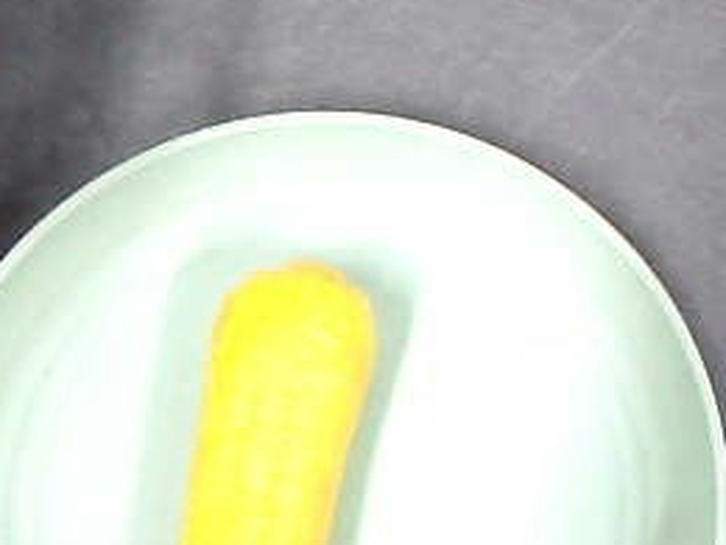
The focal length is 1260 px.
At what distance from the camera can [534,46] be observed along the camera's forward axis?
377mm

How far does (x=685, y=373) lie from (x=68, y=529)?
16.4 cm

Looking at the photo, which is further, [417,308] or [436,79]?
[436,79]

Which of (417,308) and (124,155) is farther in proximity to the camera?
(124,155)

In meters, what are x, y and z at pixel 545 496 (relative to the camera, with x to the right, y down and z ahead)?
(0.048, 0.059, 0.327)

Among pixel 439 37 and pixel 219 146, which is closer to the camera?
pixel 219 146

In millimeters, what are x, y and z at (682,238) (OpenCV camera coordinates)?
(91, -10, 355)

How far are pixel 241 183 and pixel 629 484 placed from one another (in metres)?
0.131

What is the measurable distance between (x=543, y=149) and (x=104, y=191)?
12.2 cm

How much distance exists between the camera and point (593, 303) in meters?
0.334

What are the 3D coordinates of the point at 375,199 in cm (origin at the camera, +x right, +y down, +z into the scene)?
(0.4, -2.0, 34.8)

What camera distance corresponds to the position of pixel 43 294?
13.20 inches

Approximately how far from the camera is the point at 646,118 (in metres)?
0.367

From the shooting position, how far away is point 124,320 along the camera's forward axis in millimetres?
343

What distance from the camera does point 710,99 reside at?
1.210 ft

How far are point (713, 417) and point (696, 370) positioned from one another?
0.042 feet

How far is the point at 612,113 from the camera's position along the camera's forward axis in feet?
1.209

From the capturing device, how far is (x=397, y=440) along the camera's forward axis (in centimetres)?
33.5

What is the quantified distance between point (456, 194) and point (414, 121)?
2.2 centimetres

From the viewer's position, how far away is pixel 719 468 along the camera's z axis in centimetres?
30.7

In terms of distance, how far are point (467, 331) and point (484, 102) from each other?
7.1 cm
